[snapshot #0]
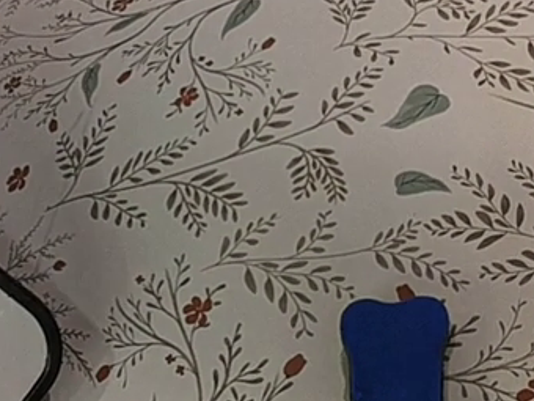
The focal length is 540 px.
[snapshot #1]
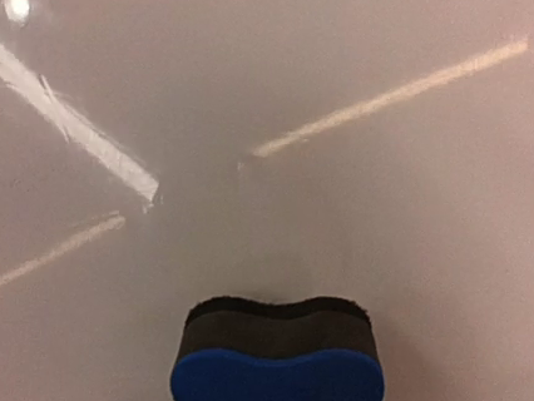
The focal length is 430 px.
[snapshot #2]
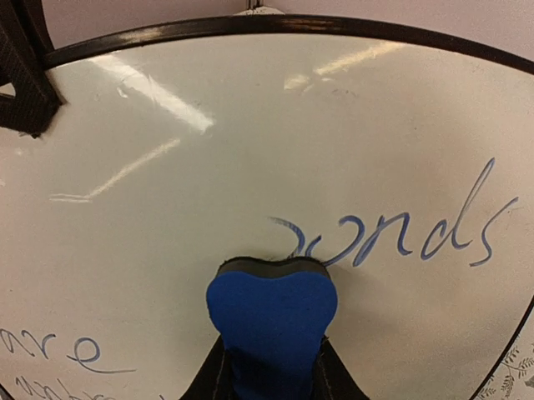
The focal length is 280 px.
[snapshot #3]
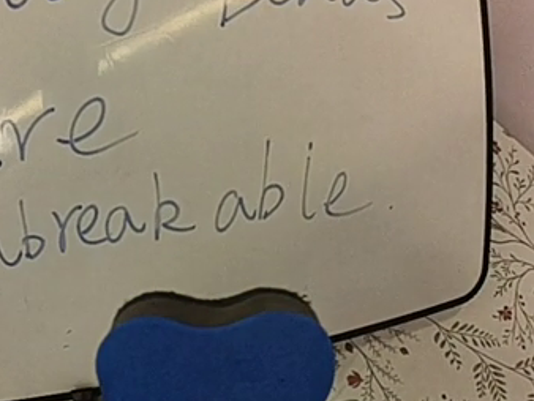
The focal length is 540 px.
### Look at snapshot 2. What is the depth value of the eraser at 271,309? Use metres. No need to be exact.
0.08 metres, roughly.

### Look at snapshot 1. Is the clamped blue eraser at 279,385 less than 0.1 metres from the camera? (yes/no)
yes

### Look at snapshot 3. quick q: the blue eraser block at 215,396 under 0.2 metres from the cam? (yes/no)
yes

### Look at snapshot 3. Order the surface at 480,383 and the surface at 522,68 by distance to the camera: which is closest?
The surface at 480,383 is nearer.

